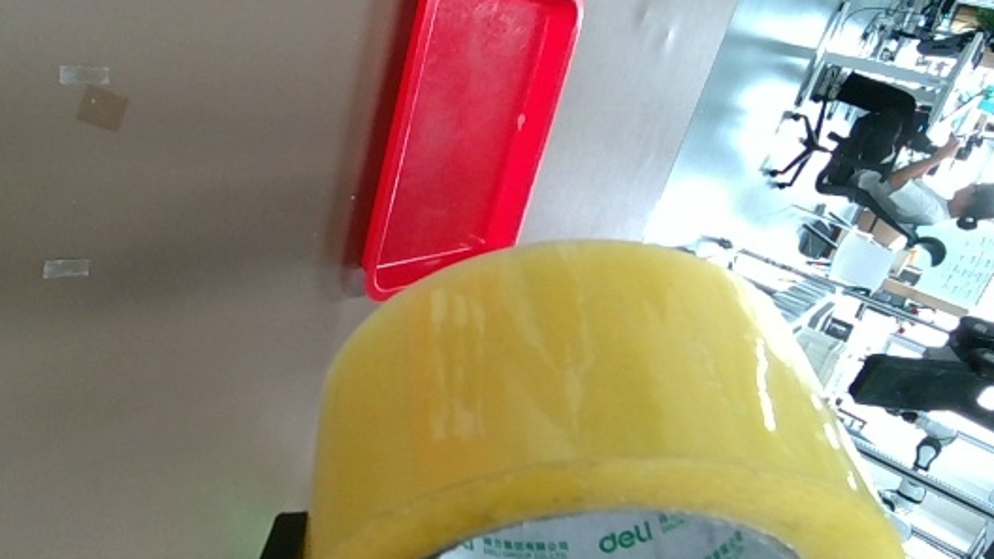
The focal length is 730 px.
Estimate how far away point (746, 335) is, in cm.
12.0
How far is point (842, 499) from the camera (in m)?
0.105
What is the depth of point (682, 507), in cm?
10.5
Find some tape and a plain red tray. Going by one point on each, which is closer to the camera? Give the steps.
Tape: pixel (590, 426), depth ≈ 10.2 cm
Plain red tray: pixel (494, 27), depth ≈ 73.0 cm
Depths: 10.2 < 73.0
Answer: tape
